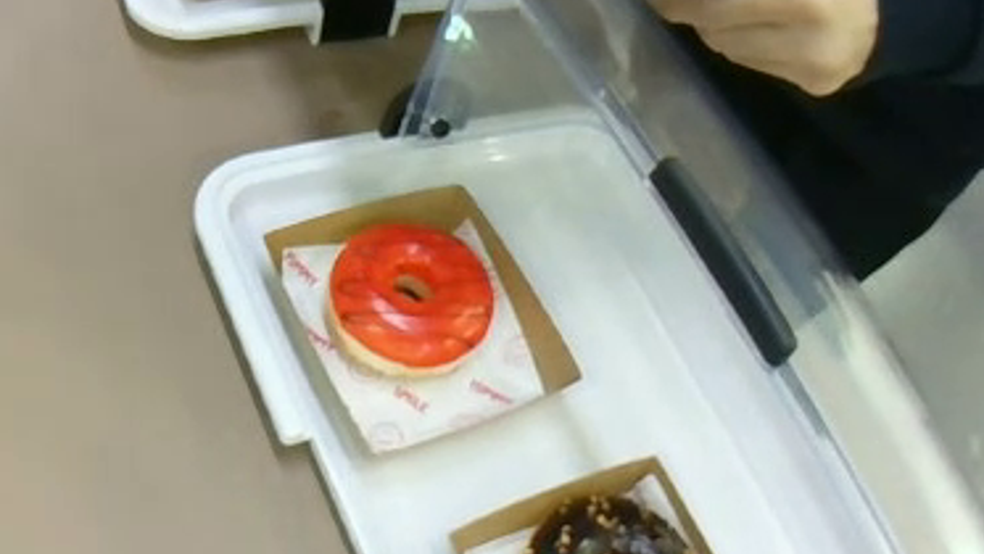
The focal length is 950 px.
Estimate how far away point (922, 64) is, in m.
0.402
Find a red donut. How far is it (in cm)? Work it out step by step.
Pixel: (407, 288)
Opposite edges: (328, 300), (492, 300)
Apparent size = 492 - 328 = 164 px
Actual size ≈ 8.9 cm
Depth = focal length * actual size / apparent size = 950 * 8.9 / 164 = 51.6 cm
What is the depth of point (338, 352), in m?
0.498
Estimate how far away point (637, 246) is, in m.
0.595
